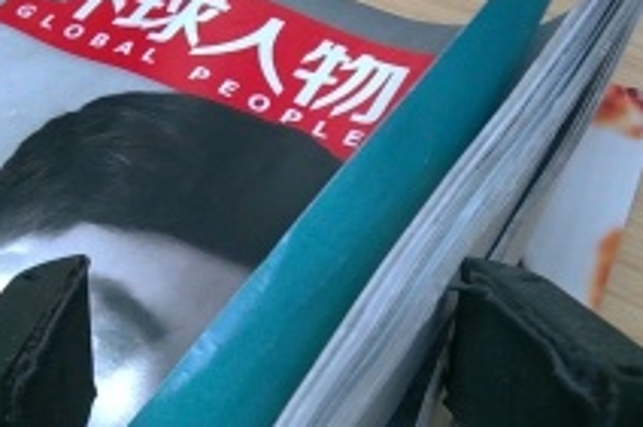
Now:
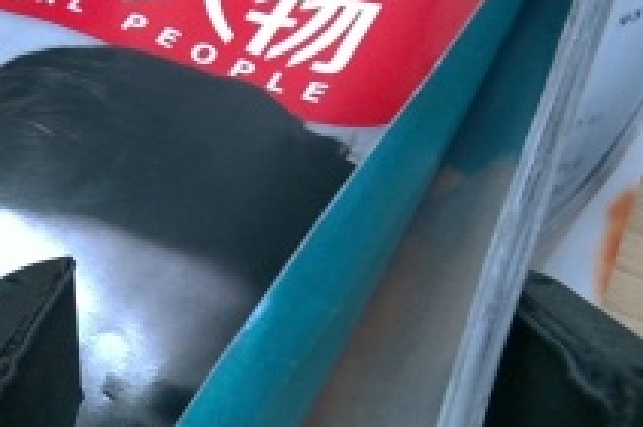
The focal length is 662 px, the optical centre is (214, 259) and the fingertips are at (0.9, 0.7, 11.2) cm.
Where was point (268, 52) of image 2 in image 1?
[313, 104]
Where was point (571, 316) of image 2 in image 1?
[559, 314]
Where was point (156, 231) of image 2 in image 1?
[221, 248]
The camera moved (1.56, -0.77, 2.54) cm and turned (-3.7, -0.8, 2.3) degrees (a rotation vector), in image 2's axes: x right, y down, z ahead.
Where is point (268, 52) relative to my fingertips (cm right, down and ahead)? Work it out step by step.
In image 1: (313, 104)
Lens distortion: small
Corrected for the turn = (313, 104) rotated by (3.7, 0.8, -2.3) degrees = (317, 54)
Parallax in x = 317 − 268 = 49 px
Pixels from centre = 317 − 214 = 103 px
Depth = (focal length × move right − pixels from centre × move ahead) ÷ parallax = (662 × 1.56 − 103 × 2.54) ÷ 49 = (1032.72 − 261.62) ÷ 49 = 771.1 ÷ 49 = 15.7 cm
Right of the camera = (x − centre x) × depth ÷ focal length = (268 − 214) × 15.7 ÷ 662 = 1.3 cm
Down from the camera = (y − centre y) × depth ÷ focal length = (52 − 259) × 15.7 ÷ 662 = -4.9 cm
Offset = (right, down, depth) − fingertips = (1.3, -4.9, 15.7) − (0.9, 0.7, 11.2) = (0.4, -5.6, 4.5) cm
Between the fingers? no
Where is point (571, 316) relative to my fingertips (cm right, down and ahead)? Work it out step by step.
In image 1: (559, 314)
Lens distortion: small
Corrected for the turn = (559, 314) rotated by (3.7, 0.8, -2.3) degrees = (571, 257)
Parallax in y = 257 − 316 = -59 px
Pixels from centre = 257 − 259 = -2 px
Depth = (focal length × move down − pixels from centre × move ahead) ÷ parallax = (662 × (-0.77) − (-2) × 2.54) ÷ (-59) = (-509.74 − (-5.08)) ÷ (-59) = -504.66 ÷ (-59) = 8.6 cm
Right of the camera = (x − centre x) × depth ÷ focal length = (571 − 214) × 8.6 ÷ 662 = 4.6 cm
Down from the camera = (y − centre y) × depth ÷ focal length = (316 − 259) × 8.6 ÷ 662 = 0.7 cm
Offset = (right, down, depth) − fingertips = (4.6, 0.7, 8.6) − (0.9, 0.7, 11.2) = (3.7, 0.0, -2.6) cm
Between the fingers? maybe
